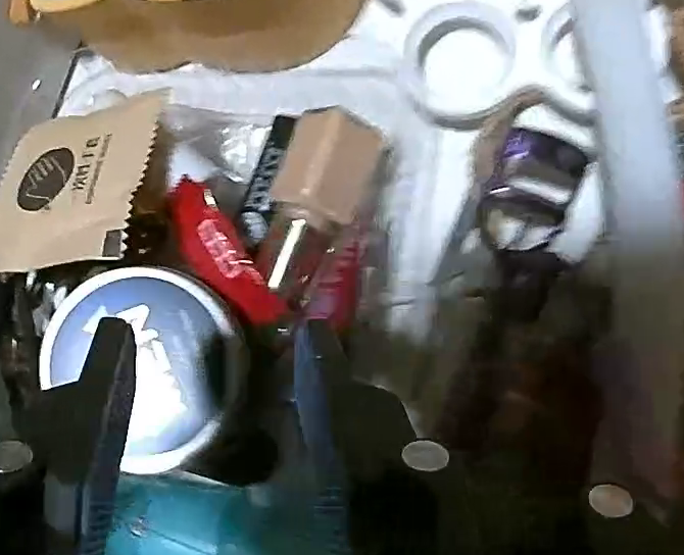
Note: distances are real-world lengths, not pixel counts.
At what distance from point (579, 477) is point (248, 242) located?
4.46 inches

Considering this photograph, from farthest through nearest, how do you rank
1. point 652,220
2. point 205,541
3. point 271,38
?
point 271,38 > point 205,541 > point 652,220

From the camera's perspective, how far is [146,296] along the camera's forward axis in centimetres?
16.3

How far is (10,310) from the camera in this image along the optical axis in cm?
17.9

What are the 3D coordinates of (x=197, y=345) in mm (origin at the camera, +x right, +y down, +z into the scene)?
(-38, 18, 163)

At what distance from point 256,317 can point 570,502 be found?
106 mm

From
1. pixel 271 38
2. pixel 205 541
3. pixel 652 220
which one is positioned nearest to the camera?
pixel 652 220

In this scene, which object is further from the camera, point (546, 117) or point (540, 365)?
point (546, 117)

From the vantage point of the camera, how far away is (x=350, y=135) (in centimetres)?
17.9

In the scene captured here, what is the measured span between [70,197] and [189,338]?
56mm

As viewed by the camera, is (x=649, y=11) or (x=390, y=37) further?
(x=390, y=37)

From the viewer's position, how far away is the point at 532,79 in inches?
6.96

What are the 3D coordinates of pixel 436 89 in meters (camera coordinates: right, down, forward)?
(0.031, -0.058, 0.191)

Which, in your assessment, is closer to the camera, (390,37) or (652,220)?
(652,220)

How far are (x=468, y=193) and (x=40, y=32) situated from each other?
0.577ft

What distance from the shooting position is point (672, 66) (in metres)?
0.155

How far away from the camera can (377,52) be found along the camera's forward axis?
211 mm

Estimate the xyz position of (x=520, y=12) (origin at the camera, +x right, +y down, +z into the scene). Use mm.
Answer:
(61, -82, 185)

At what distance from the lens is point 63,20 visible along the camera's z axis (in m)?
0.191

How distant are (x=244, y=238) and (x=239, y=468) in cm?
6.8

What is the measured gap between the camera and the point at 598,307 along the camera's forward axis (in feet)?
0.500

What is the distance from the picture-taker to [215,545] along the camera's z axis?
17.4cm
